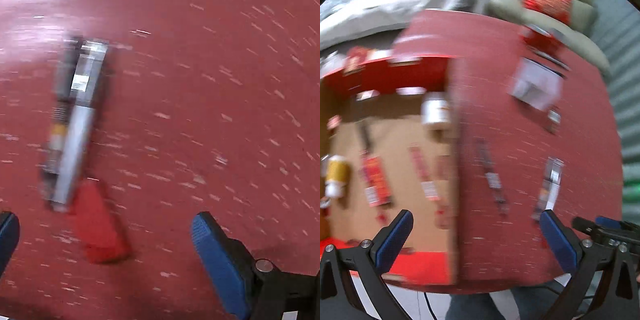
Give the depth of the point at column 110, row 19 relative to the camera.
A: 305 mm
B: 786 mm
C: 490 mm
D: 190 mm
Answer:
D
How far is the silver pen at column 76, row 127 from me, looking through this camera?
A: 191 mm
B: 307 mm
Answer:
A
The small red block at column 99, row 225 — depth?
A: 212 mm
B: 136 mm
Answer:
A
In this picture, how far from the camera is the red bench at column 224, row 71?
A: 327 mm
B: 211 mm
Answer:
B
